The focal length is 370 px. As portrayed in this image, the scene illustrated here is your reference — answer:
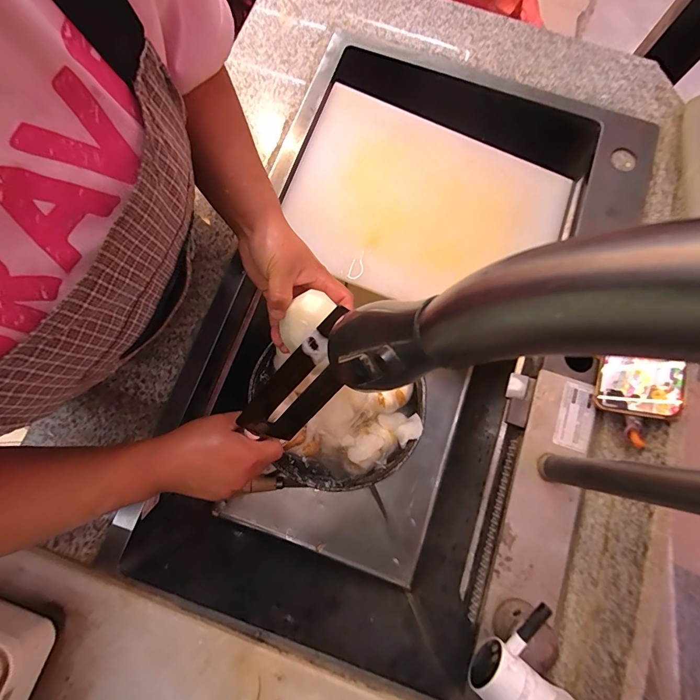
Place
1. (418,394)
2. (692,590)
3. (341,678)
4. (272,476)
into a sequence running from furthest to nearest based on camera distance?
(692,590) → (272,476) → (418,394) → (341,678)

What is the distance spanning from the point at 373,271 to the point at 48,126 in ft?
1.123

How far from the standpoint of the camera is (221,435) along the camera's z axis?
1.158ft

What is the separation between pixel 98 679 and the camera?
0.346 metres

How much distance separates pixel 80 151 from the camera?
20.2cm

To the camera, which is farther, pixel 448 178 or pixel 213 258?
pixel 448 178

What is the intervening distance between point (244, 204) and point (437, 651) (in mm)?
538

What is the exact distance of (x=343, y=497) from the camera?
0.633m

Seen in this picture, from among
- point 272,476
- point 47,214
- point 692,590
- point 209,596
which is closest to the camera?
point 47,214

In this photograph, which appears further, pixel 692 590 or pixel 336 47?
pixel 692 590

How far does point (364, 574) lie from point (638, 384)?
0.462m

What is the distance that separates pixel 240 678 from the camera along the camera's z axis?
34.7 centimetres

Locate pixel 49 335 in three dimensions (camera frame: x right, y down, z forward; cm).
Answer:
(-17.0, -0.8, 20.9)

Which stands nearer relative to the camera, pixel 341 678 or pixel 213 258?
pixel 341 678

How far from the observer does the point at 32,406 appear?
229 mm

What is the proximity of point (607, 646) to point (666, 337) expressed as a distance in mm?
428

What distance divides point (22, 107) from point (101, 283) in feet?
0.295

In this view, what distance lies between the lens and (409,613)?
512 millimetres

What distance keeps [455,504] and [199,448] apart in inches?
15.04

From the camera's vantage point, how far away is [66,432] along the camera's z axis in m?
0.404

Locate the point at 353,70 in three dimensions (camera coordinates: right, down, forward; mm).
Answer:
(5, -395, 522)

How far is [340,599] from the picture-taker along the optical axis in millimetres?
488

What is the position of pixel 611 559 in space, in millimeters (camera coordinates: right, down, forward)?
(264, 212, 373)
